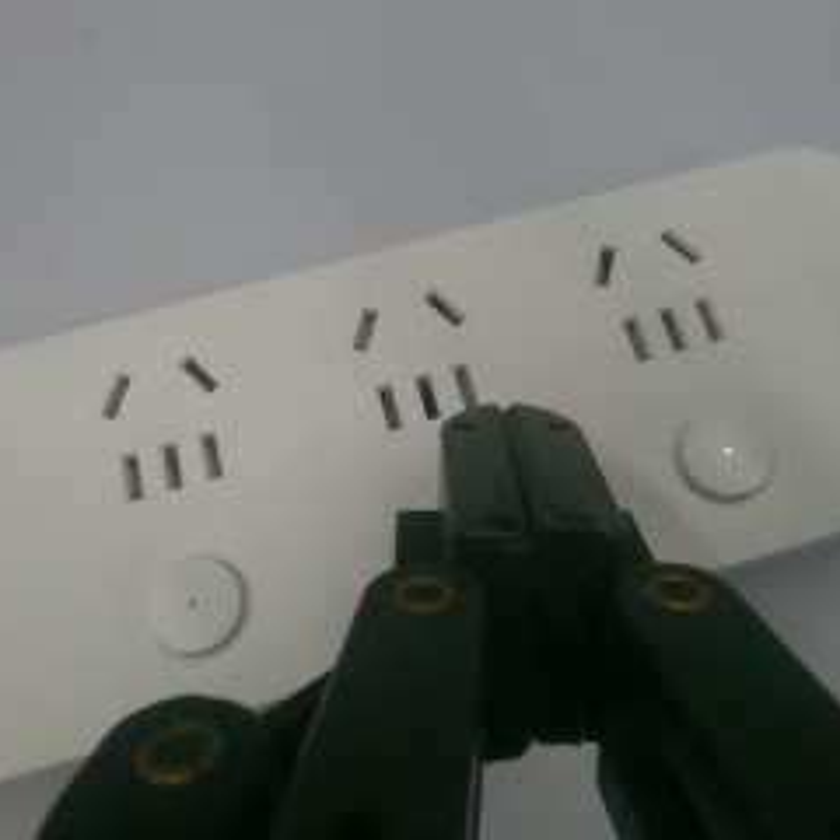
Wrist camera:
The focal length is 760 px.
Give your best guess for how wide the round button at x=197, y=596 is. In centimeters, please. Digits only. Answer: 1.4
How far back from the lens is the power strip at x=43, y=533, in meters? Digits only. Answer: 0.116
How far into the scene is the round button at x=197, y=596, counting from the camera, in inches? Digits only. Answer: 4.4
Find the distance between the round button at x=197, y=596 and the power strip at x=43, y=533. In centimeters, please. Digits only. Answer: 2.7
